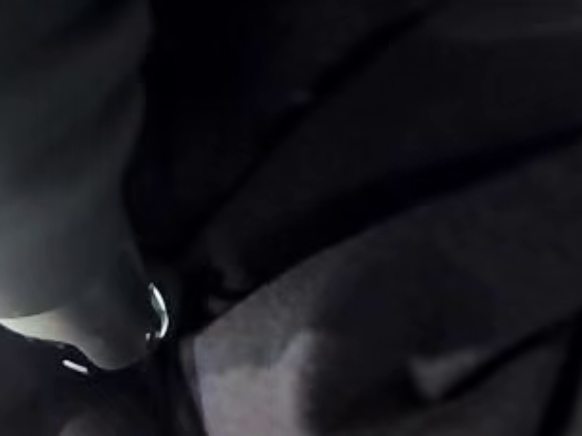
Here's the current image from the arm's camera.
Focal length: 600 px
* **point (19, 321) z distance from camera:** 0.085 metres
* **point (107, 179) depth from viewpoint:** 0.079 metres
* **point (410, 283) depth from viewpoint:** 0.075 metres
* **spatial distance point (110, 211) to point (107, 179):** 0.005 metres
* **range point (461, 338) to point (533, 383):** 0.009 metres
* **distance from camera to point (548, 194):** 0.072 metres
